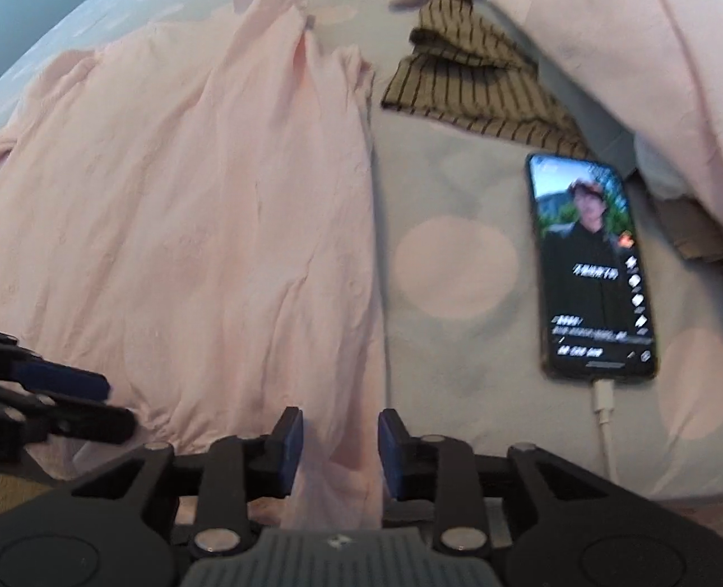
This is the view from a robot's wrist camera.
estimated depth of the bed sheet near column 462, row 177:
26.7 cm
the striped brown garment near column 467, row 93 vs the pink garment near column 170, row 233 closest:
the pink garment
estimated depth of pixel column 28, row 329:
24.8 cm
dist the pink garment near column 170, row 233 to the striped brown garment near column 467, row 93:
25.3 cm
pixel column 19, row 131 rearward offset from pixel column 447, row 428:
19.5 cm
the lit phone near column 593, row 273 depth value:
21.2 cm
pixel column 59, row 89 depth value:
41.7 cm
